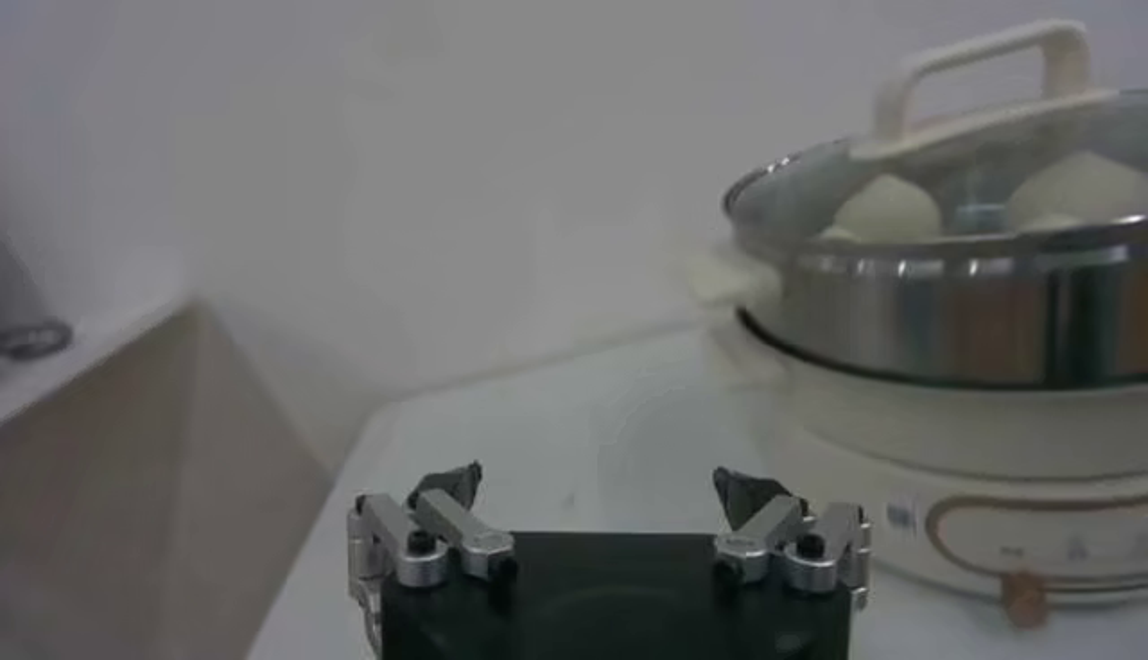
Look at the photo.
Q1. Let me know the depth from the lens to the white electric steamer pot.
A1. Maybe 0.247 m.

